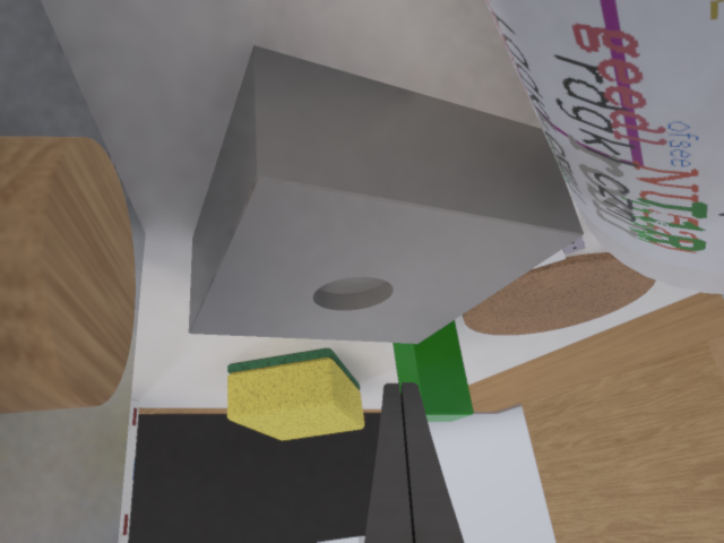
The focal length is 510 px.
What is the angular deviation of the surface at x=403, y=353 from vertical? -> 0°.
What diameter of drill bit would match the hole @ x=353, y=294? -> 2.5 cm.
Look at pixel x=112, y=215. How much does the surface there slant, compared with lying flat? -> 90°.
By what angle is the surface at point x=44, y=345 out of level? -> 35°.
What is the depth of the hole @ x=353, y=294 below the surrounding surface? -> 0.6 cm.
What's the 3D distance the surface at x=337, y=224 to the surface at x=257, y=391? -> 22.1 cm.
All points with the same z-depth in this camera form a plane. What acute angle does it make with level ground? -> 64°.
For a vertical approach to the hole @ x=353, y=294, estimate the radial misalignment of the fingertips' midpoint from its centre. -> 1.3 cm.
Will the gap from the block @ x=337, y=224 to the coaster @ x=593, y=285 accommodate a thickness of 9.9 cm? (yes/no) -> No.
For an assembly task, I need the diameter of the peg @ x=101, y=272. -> 4.1 cm.
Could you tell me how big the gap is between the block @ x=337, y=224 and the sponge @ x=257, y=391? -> 11.3 cm.
